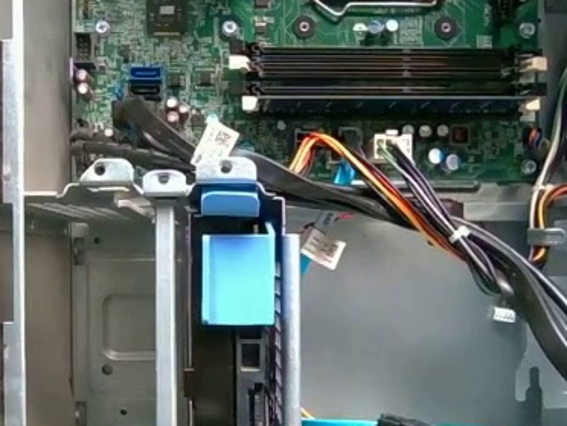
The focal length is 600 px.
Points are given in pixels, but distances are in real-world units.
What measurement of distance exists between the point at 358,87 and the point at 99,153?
135mm

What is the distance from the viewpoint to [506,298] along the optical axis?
0.854ft

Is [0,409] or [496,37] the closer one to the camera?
[0,409]

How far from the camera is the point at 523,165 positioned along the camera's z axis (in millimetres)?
331

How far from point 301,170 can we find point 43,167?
115 mm

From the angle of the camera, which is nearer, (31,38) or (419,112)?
(31,38)

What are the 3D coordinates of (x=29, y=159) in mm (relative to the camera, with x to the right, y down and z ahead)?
(-104, -22, 240)

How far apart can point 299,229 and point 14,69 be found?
14.5 centimetres

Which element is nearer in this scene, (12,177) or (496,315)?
(12,177)

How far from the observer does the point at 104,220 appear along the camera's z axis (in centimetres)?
31.6

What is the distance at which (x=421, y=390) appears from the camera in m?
0.337

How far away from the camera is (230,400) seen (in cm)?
17.3

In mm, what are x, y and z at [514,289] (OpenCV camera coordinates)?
(95, 32, 257)

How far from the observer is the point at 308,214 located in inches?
10.74

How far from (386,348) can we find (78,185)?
0.218m

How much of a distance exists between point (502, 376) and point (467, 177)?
0.113 metres

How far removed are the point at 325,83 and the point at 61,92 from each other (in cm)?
13.2

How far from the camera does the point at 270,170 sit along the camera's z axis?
0.814 feet

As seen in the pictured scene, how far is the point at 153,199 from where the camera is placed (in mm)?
173

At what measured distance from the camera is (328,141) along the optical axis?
28.4 centimetres

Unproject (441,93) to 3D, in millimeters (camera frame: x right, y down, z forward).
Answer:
(79, -60, 319)

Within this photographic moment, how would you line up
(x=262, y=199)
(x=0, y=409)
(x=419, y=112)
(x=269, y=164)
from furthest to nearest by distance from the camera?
(x=419, y=112), (x=269, y=164), (x=262, y=199), (x=0, y=409)

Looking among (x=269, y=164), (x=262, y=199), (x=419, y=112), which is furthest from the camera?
(x=419, y=112)
